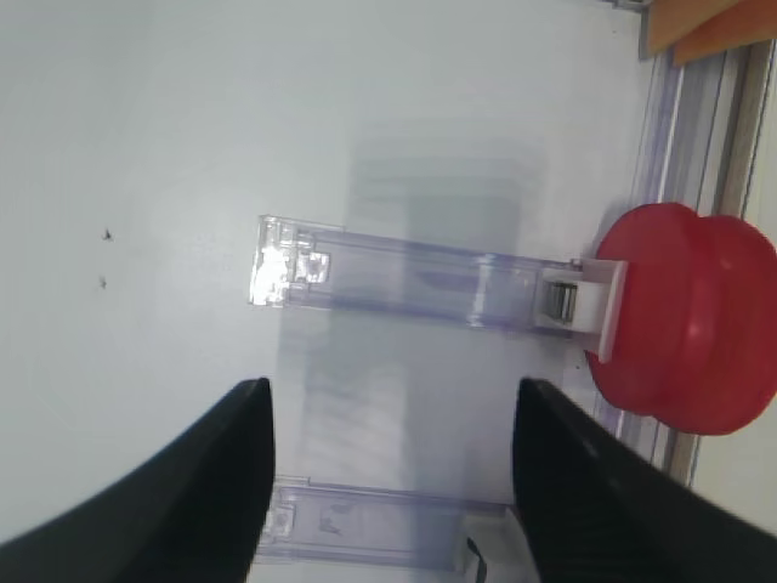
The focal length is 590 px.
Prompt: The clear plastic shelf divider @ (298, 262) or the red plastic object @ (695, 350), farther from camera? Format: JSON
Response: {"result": "clear plastic shelf divider"}

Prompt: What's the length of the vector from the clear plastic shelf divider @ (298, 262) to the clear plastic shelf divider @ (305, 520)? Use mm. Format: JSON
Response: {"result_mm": 116}

